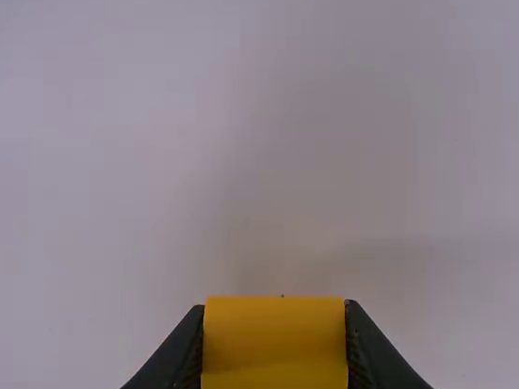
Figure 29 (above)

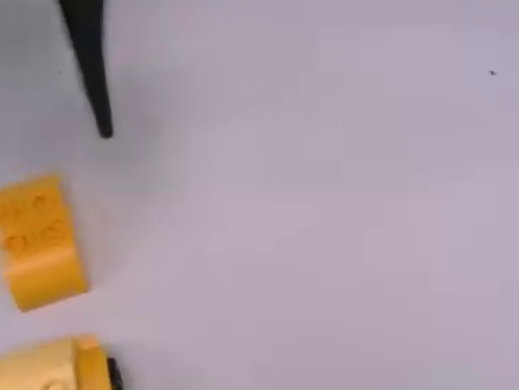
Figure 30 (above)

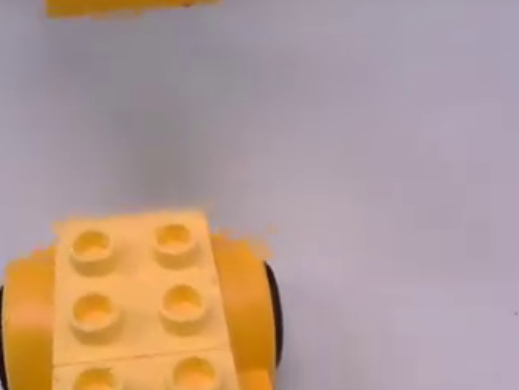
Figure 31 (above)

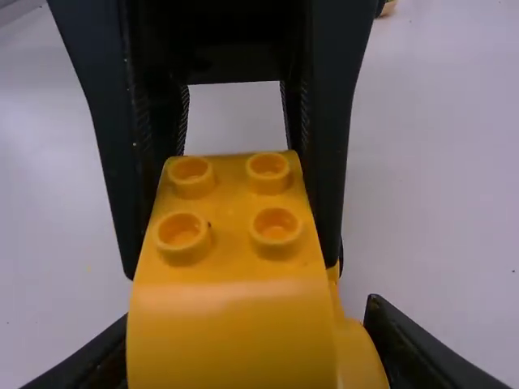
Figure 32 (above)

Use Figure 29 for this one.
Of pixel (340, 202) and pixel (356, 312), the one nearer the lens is pixel (356, 312).
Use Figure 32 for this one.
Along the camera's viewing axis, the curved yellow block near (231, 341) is 2.1 inches out.
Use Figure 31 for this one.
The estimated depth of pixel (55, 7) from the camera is 4.6 inches.
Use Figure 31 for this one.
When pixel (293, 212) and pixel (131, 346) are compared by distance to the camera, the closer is pixel (131, 346).
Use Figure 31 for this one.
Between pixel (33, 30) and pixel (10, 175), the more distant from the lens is pixel (33, 30).
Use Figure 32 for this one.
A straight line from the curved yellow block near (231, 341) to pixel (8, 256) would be 5.1 inches long.
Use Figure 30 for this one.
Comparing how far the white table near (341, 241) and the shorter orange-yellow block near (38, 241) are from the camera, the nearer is the shorter orange-yellow block.
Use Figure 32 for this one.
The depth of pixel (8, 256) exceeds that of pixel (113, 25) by 2.9 inches.
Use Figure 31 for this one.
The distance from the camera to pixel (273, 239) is 7.2 inches.
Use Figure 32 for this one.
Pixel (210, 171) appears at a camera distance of 2.9 inches.
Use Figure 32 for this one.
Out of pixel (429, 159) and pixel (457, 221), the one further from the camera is pixel (429, 159).
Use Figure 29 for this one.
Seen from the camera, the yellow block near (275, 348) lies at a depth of 3.2 inches.
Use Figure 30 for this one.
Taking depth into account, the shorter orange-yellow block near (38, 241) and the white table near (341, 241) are 5.7 inches apart.
